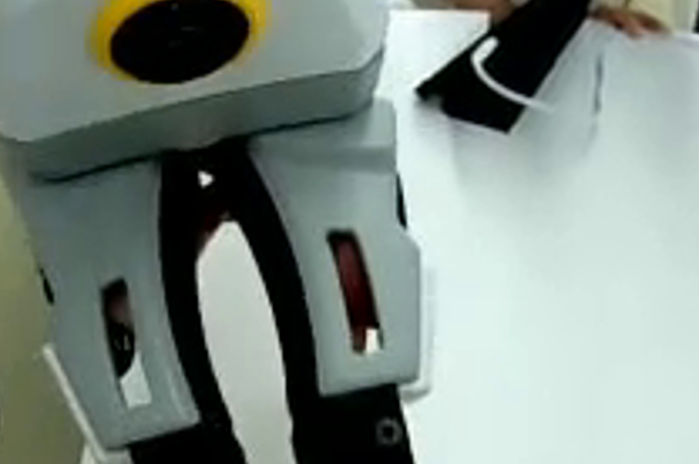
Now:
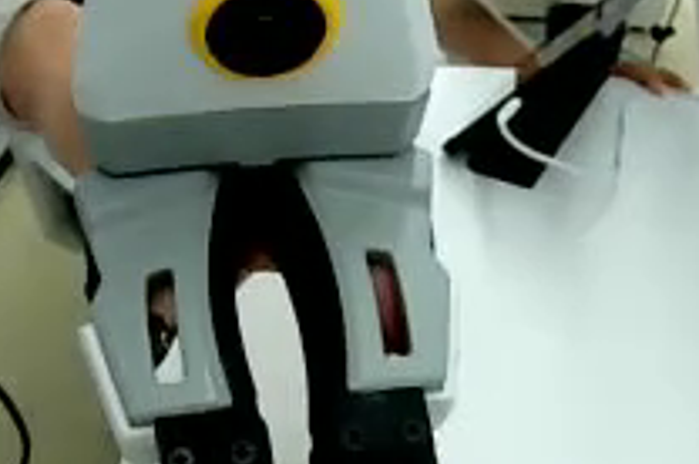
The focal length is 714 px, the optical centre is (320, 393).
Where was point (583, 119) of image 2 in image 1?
[559, 61]
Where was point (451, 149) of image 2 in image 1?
[424, 93]
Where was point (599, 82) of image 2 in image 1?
[575, 24]
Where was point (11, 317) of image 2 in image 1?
out of view
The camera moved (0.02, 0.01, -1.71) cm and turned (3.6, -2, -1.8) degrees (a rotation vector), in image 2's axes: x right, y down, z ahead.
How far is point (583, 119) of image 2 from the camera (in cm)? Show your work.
Same point in image 1: (559, 61)
Lens distortion: too large to triangulate
Depth by eye: about 51.7 cm
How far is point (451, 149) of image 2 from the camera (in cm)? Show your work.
Same point in image 1: (424, 93)
Lens distortion: too large to triangulate
Depth by eye: about 47.0 cm
